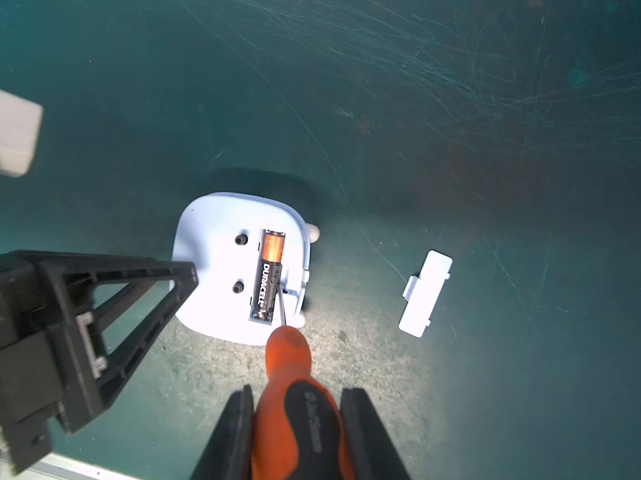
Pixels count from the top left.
**Question:** Depth ordering question: the spot at <475, 267> in front of the spot at <169, 275> relative to the camera?
A. No
B. Yes
**Answer:** A. No

**Question:** Depth ordering question: the spot at <285, 311> in front of the spot at <188, 333> relative to the camera?
A. No
B. Yes
**Answer:** B. Yes

**Question:** I'd like the distance from the camera to the spot at <616, 275>.
A. 168 mm
B. 465 mm
C. 331 mm
D. 236 mm
**Answer:** D. 236 mm

**Question:** Give me the depth of the spot at <513, 150>.
A. 234 mm
B. 62 mm
C. 121 mm
D. 32 mm
**Answer:** A. 234 mm

